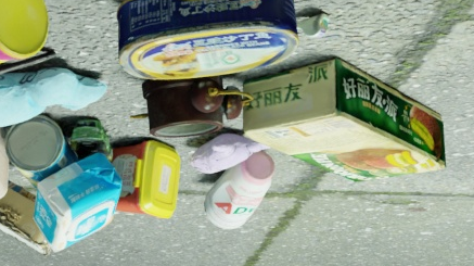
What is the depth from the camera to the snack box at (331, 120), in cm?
105.8
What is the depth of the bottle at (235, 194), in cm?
132.8
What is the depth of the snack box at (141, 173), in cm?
125.5
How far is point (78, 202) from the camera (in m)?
1.157
